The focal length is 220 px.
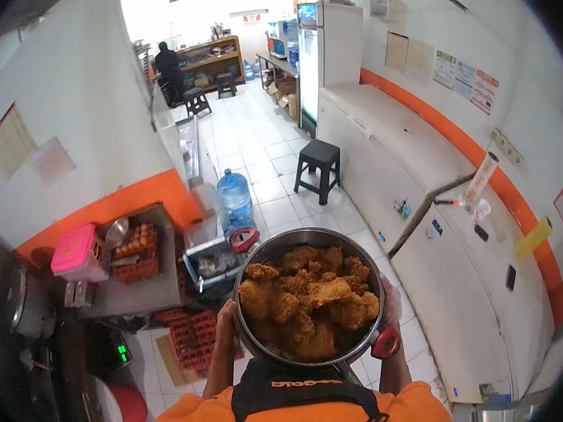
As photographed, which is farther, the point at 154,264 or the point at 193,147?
the point at 193,147

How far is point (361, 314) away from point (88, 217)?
1363 mm

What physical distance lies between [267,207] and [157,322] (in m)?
1.415

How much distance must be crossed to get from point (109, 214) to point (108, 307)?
0.664 metres

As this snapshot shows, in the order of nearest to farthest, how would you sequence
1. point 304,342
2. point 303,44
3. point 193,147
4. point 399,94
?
point 304,342 → point 193,147 → point 399,94 → point 303,44

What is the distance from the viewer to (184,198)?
113.0 centimetres

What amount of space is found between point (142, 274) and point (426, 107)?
92.49 inches

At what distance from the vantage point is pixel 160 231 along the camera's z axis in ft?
3.632

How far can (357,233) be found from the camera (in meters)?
1.815

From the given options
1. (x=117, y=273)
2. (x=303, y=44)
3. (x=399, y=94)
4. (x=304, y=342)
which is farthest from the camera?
(x=303, y=44)

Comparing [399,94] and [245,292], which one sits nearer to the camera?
[245,292]

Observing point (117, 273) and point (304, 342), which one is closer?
point (304, 342)

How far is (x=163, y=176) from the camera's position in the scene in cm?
101.3

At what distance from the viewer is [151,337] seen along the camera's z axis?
119.4 cm

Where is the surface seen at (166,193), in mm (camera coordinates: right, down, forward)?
(-620, -94, 1050)

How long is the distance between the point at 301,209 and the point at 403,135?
1.152 metres

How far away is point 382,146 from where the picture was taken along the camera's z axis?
1332mm

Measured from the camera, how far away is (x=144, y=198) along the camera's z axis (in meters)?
1.004

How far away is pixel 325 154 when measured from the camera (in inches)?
71.28

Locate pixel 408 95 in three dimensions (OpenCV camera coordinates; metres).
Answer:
(1.176, -1.052, 1.507)

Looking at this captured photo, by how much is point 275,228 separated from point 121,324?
1511mm

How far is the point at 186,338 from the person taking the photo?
947 mm

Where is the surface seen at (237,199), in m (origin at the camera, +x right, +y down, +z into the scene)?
(-0.369, -0.098, 1.807)
